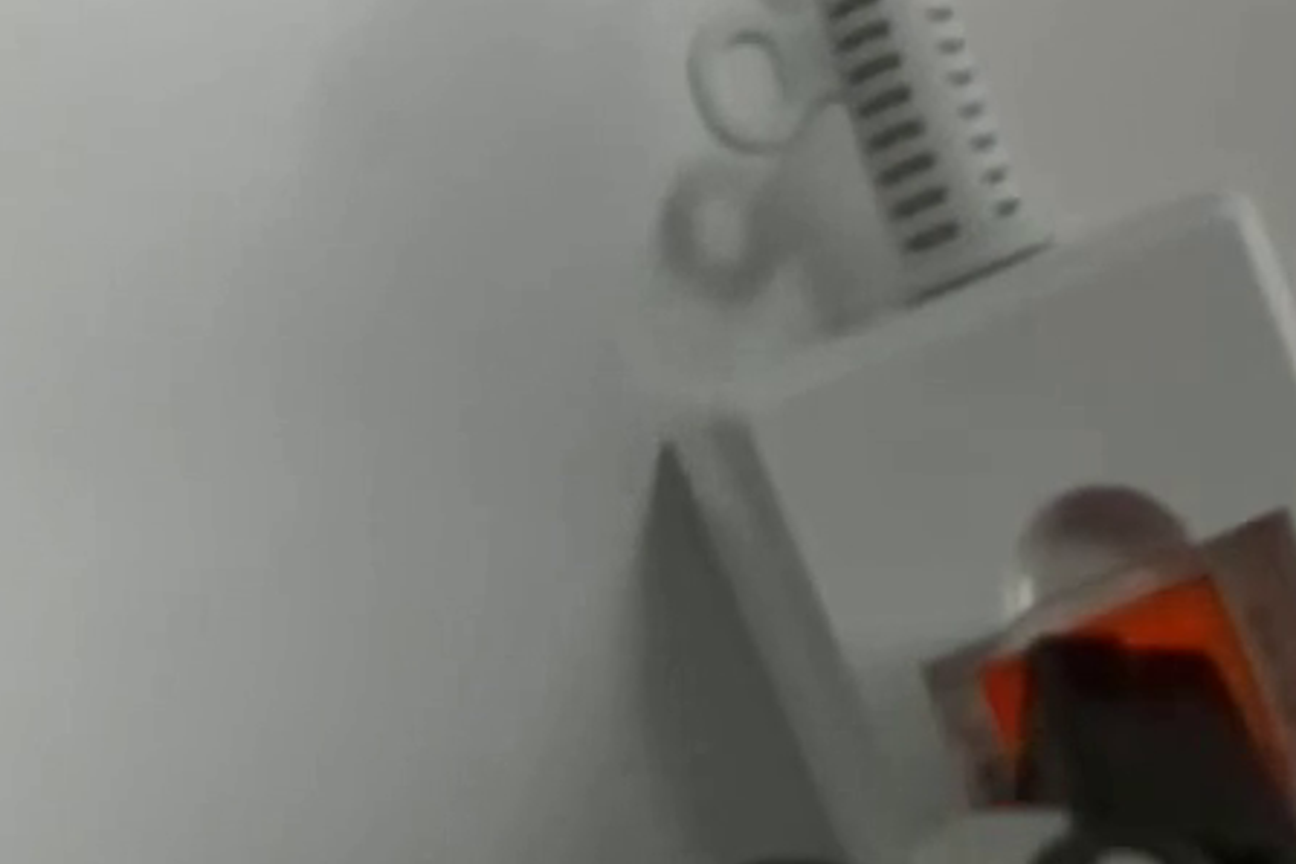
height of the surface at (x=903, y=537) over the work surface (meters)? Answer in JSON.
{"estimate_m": 0.031}
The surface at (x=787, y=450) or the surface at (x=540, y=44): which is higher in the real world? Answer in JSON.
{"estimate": "surface at (x=787, y=450)"}
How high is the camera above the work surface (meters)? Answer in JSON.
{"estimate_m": 0.202}
